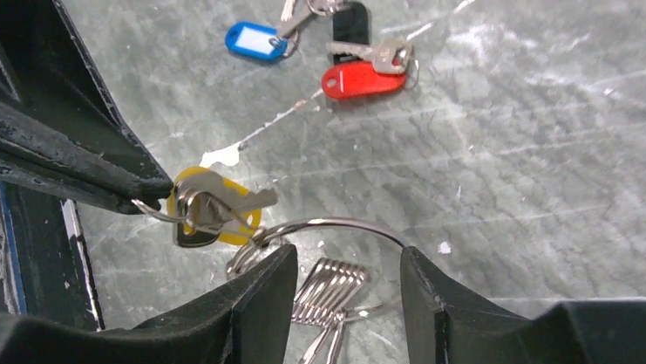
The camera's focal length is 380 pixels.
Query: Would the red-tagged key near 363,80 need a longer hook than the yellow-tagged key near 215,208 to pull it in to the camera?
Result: yes
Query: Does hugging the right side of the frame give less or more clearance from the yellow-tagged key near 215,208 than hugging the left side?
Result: more
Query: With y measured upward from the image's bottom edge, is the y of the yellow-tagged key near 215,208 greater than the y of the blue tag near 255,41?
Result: no
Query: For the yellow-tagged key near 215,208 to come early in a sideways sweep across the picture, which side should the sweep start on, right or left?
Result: left
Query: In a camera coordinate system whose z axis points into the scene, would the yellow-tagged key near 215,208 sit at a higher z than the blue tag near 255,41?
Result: no
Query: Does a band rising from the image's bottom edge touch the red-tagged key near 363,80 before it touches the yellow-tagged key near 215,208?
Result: no
